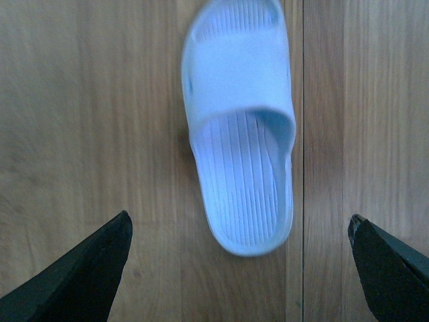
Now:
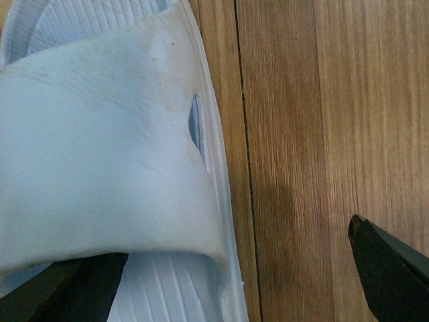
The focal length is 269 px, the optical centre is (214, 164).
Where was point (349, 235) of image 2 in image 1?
on the gripper
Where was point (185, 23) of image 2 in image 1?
[282, 18]
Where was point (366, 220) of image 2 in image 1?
on the gripper
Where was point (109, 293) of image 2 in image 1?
on the gripper
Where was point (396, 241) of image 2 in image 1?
on the gripper
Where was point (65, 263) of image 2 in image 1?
on the gripper
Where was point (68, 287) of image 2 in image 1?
on the gripper
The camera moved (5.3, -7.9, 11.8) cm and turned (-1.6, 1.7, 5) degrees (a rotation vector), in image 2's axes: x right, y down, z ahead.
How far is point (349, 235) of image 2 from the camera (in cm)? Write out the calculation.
Match in image 1: it moves with the camera, so can't triangulate
Depth by eye: about 11.1 cm
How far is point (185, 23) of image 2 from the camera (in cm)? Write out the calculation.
Match in image 1: (282, 18)
Lens distortion: small
Corrected for the turn = (282, 18) rotated by (1.6, -1.7, -5) degrees = (261, 4)
Parallax in x = 261 - 185 = 76 px
Pixels from centre = 261 - 214 = 47 px
Depth = (focal length * move right - pixels from centre * move ahead) / parallax = (269 * 5.3 - 47 * 11.8) / 76 = (1425.7 - 554.6) / 76 = 871.1 / 76 = 11.5 cm
